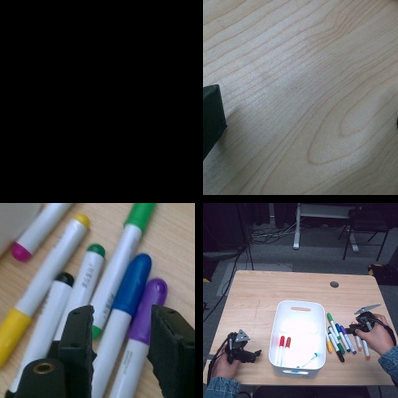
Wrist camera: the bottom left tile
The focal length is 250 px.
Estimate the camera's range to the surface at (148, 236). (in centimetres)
Roughly 20 centimetres.

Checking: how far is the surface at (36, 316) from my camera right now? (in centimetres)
Somewhere near 19 centimetres.

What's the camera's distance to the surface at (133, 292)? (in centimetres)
Somewhere near 17 centimetres.

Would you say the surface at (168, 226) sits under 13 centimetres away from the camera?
No

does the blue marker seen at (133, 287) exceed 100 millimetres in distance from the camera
Yes

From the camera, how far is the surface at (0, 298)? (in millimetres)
Around 196 millimetres.

